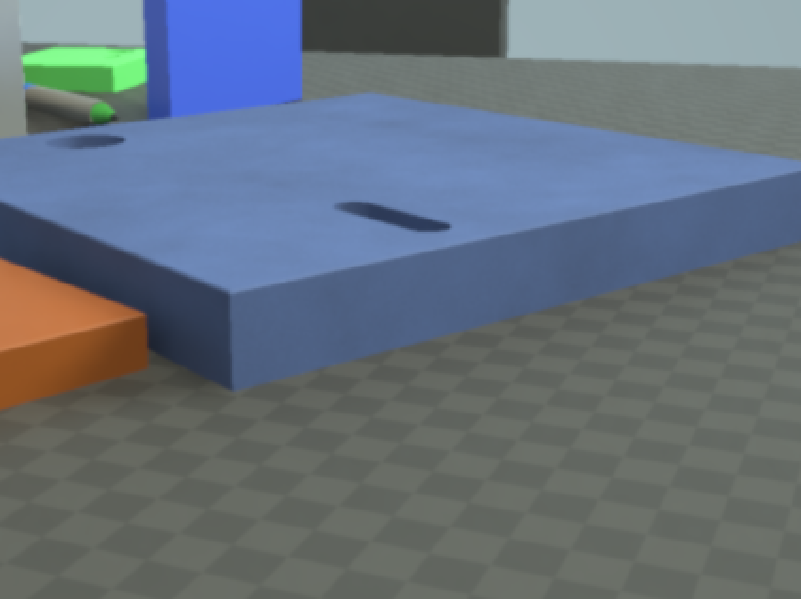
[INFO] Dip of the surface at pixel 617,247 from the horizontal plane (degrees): 90
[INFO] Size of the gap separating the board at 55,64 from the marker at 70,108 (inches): 2.2
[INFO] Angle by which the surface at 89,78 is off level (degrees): 90
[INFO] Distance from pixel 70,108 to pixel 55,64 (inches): 4.9
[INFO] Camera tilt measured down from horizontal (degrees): 17
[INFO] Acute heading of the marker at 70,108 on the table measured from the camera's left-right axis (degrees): 50
